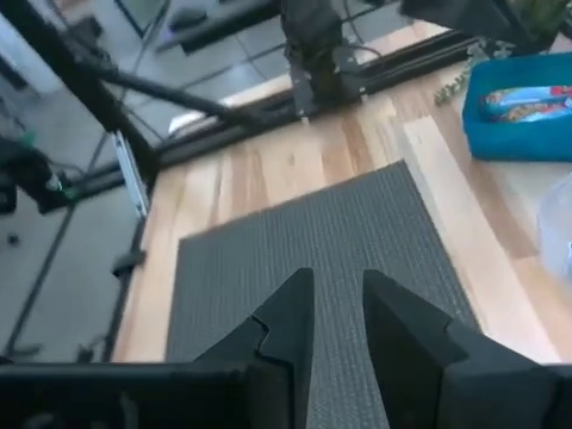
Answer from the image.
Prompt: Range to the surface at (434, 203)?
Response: 47 cm

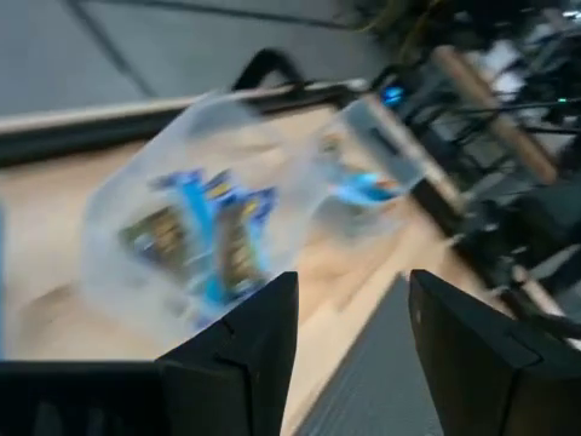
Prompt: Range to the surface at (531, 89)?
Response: 219 cm

